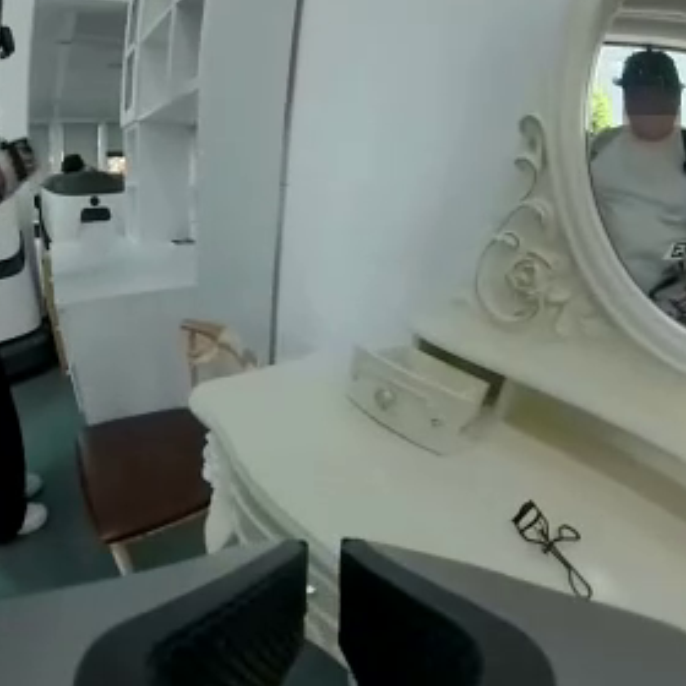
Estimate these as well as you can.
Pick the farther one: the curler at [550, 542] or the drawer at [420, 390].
drawer

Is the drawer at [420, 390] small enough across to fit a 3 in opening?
No.

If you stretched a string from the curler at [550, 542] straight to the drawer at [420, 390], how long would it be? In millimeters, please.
226

